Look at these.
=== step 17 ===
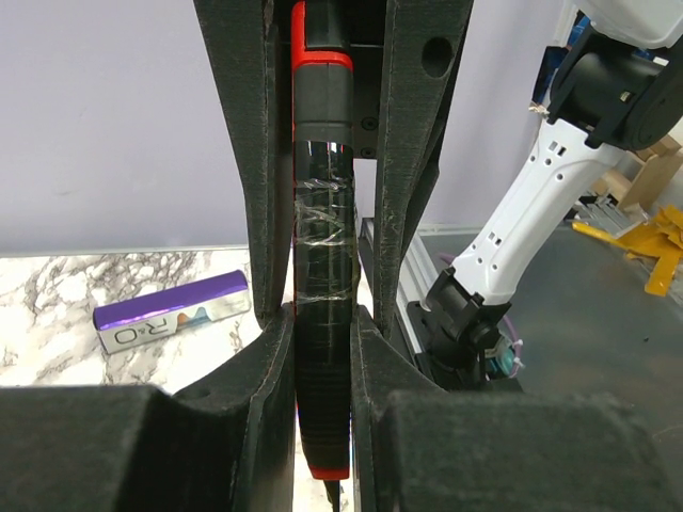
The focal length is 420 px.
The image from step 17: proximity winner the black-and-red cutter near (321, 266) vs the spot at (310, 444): The spot at (310, 444).
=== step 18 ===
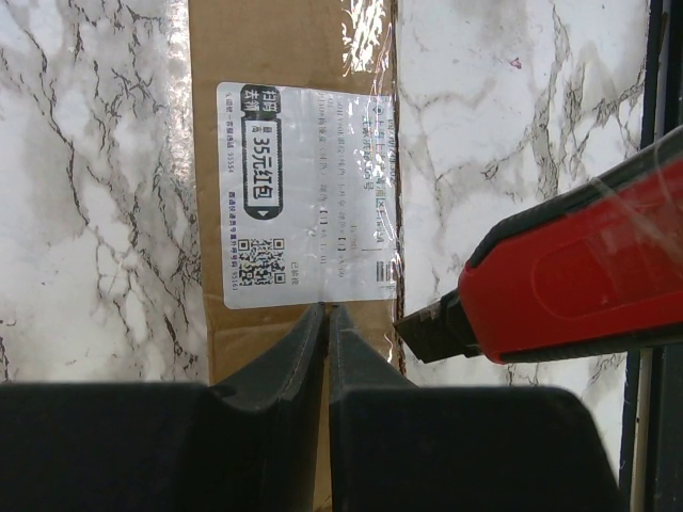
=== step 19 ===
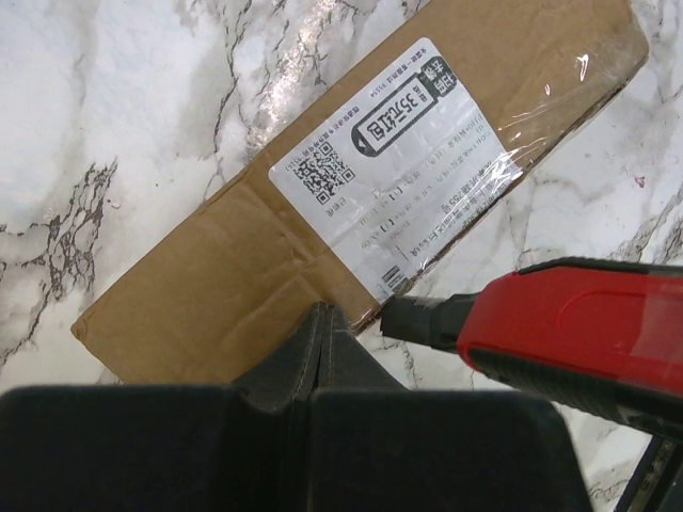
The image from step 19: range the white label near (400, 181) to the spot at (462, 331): 61 mm.
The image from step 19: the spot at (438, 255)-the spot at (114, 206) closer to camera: The spot at (438, 255).
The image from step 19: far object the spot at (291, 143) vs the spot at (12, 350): The spot at (12, 350).
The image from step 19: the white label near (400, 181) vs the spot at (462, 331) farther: The white label near (400, 181).
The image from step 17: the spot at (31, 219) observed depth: 646 mm.
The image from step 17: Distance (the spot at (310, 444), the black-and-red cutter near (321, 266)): 70 mm.
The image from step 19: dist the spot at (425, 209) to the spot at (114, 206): 147 mm.
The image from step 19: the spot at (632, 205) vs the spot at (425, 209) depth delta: 111 mm.
